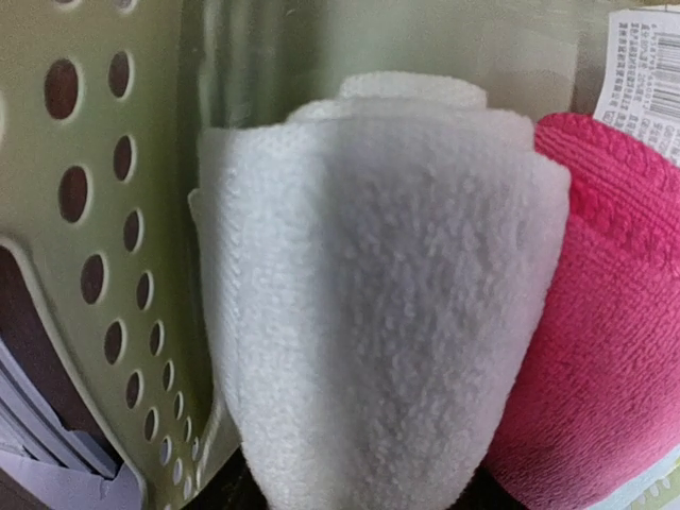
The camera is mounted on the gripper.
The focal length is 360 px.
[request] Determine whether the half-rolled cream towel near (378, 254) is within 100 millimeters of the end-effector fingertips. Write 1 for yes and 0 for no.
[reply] 1
